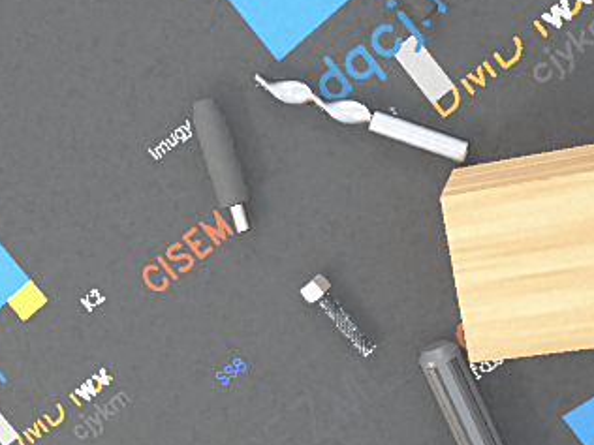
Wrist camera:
Q1. Judging from the image, how far is the bolt at (337, 312) from the block at (546, 254)? Round it.
A1. They're about 9 centimetres apart.

Q2. Find out if the spot at (549, 6) is farther than 80 centimetres from the camera
A2. No

Q3. Who's farther from the camera here, the block at (546, 254) or the bolt at (337, 312)?
A3. The bolt is farther.

Q4. So how far away from us is the spot at (388, 331) in this picture? Round it.
A4. About 37 centimetres.

Q5. How far apart are the plug at (222, 160) and the spot at (303, 419) in real space, point to point? Round it.
A5. The distance is about 10 centimetres.

Q6. Estimate the camera's range to the plug at (222, 160). Round it.
A6. It's roughly 36 centimetres from the lens.

Q7. need distance the spot at (192, 252) to the spot at (549, 6)
Round it.
A7. Best guess: 15 centimetres.

